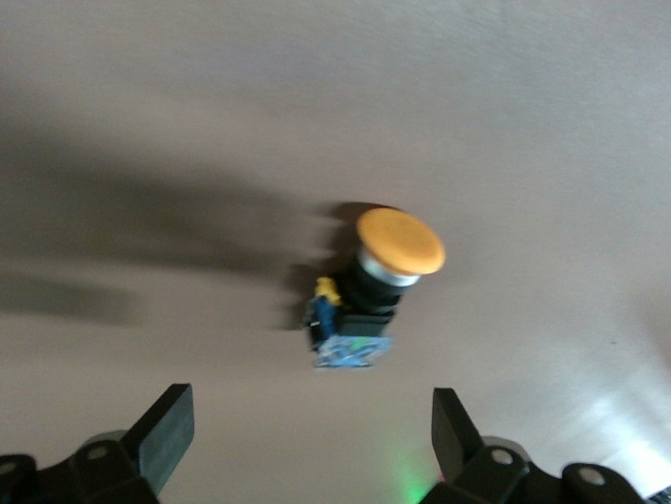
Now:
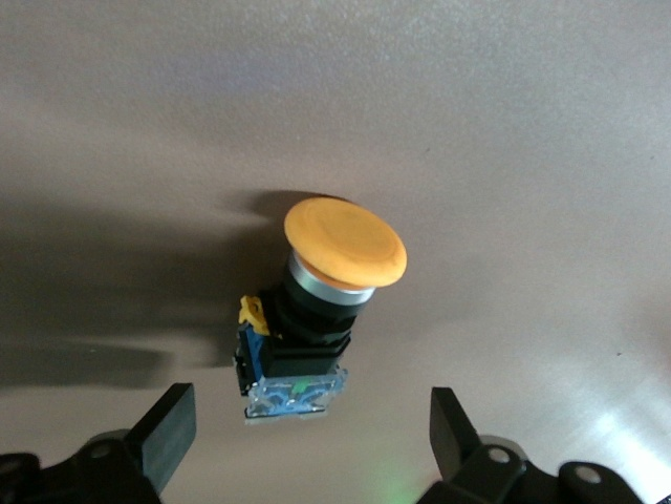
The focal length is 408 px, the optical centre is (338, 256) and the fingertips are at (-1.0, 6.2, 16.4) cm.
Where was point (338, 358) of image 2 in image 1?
[387, 324]
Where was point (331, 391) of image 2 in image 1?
[378, 350]
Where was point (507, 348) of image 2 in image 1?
[515, 330]
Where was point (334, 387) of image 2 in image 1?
[380, 348]
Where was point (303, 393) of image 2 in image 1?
[358, 350]
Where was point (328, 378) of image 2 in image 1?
[377, 340]
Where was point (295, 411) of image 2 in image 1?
[349, 364]
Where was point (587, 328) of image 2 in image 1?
[585, 318]
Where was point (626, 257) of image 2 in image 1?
[620, 259]
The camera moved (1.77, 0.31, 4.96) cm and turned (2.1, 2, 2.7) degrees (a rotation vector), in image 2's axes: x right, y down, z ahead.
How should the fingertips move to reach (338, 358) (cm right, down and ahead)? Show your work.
In image 1: (387, 324)
Lens distortion: small
Without the rotation = (387, 324) rotated by (-2.1, -2, -2.7) degrees = (376, 337)
Parallax in x = 376 − 338 = 38 px
Pixels from centre = 376 − 338 = 38 px
Depth = (focal length × move right − pixels from centre × move ahead) ÷ parallax = (408 × 1.77 − 38 × 4.96) ÷ 38 = (722.16 − 188.48) ÷ 38 = 533.68 ÷ 38 = 14.0 cm
Right of the camera = (x − centre x) × depth ÷ focal length = (338 − 338) × 14.0 ÷ 408 = 0.0 cm
Down from the camera = (y − centre y) × depth ÷ focal length = (358 − 256) × 14.0 ÷ 408 = 3.5 cm
Offset = (right, down, depth) − fingertips = (0.0, 3.5, 14.0) − (-1.0, 6.2, 16.4) = (1.0, -2.7, -2.4) cm
Between the fingers? no
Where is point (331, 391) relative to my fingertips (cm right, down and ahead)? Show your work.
In image 1: (378, 350)
Lens distortion: small
Without the rotation = (378, 350) rotated by (-2.1, -2, -2.7) degrees = (369, 364)
Parallax in x = 369 − 331 = 38 px
Pixels from centre = 369 − 338 = 31 px
Depth = (focal length × move right − pixels from centre × move ahead) ÷ parallax = (408 × 1.77 − 31 × 4.96) ÷ 38 = (722.16 − 153.76) ÷ 38 = 568.4 ÷ 38 = 15.0 cm
Right of the camera = (x − centre x) × depth ÷ focal length = (331 − 338) × 15.0 ÷ 408 = -0.3 cm
Down from the camera = (y − centre y) × depth ÷ focal length = (391 − 256) × 15.0 ÷ 408 = 5.0 cm
Offset = (right, down, depth) − fingertips = (-0.3, 5.0, 15.0) − (-1.0, 6.2, 16.4) = (0.7, -1.2, -1.4) cm
Between the fingers? maybe
